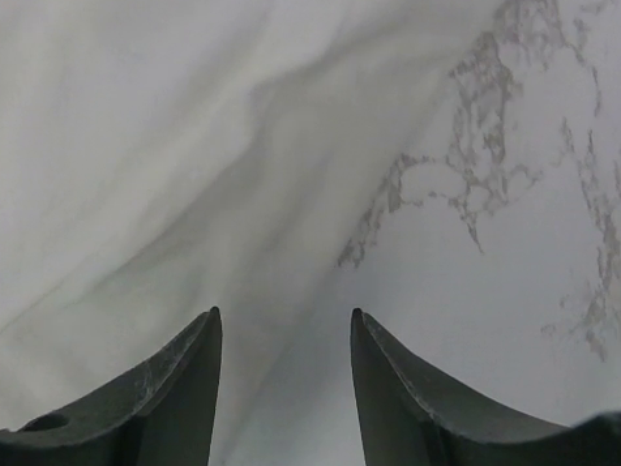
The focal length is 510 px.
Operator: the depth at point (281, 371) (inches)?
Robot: 6.6
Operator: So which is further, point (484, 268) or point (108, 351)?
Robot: point (484, 268)
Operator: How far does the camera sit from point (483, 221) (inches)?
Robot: 7.1
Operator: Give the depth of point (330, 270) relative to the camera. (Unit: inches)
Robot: 6.6
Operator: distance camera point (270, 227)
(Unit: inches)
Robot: 6.4
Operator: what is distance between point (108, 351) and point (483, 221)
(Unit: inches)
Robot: 5.2
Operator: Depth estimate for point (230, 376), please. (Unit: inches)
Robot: 6.4
